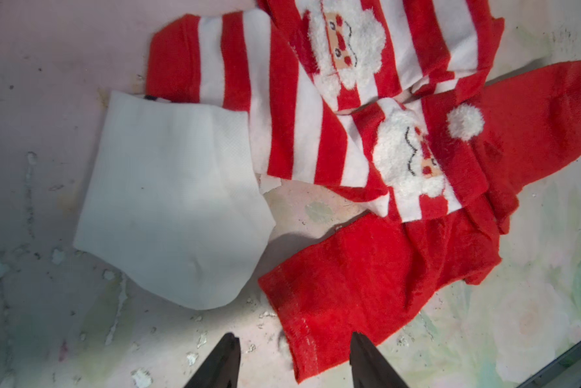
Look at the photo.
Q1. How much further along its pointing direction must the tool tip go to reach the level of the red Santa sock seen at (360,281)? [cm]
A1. 5.0

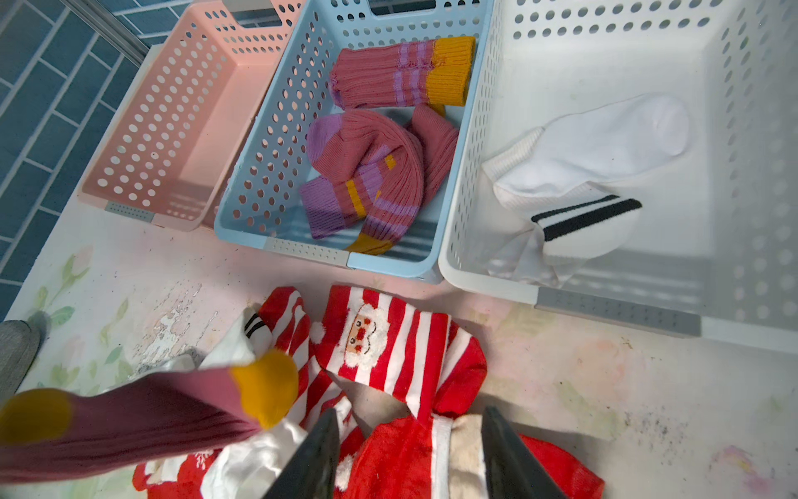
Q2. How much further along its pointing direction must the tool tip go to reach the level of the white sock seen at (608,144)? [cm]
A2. 22.0

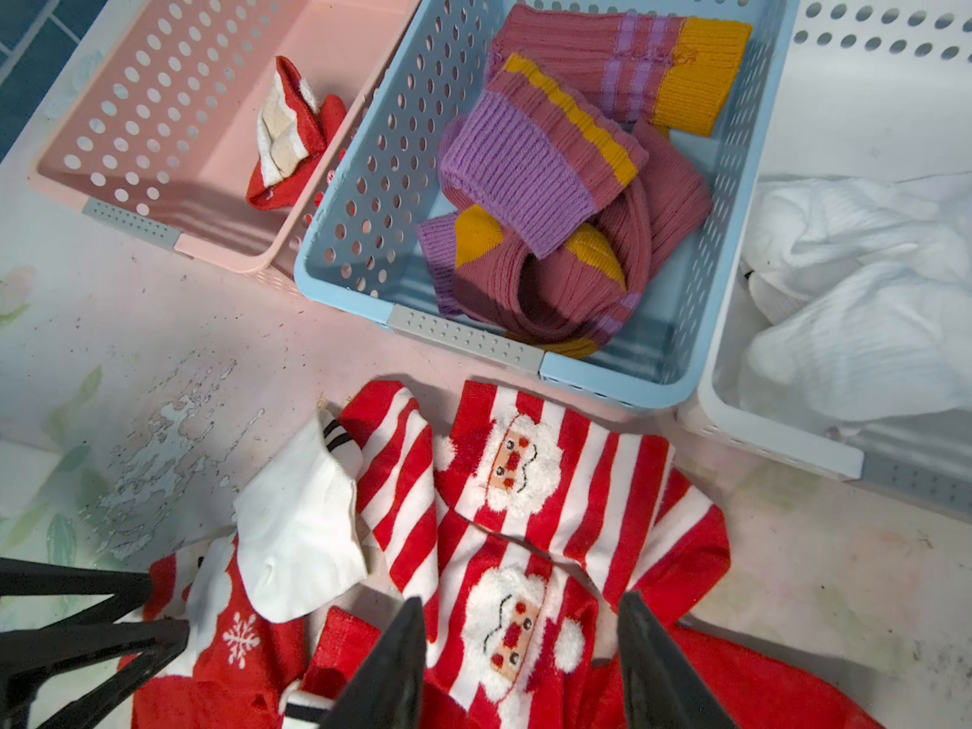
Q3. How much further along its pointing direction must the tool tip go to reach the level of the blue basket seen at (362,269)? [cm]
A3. 20.0

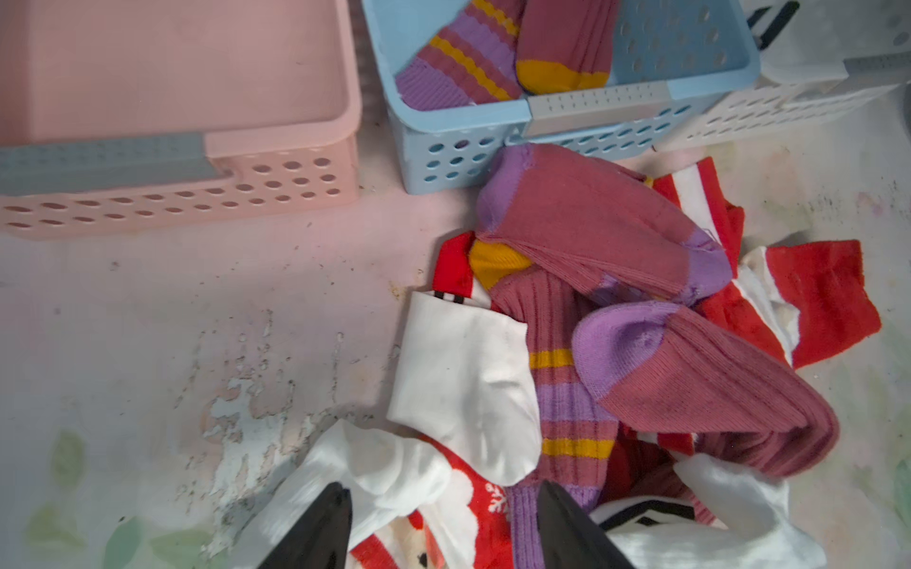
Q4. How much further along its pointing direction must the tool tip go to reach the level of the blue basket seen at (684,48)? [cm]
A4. 19.7

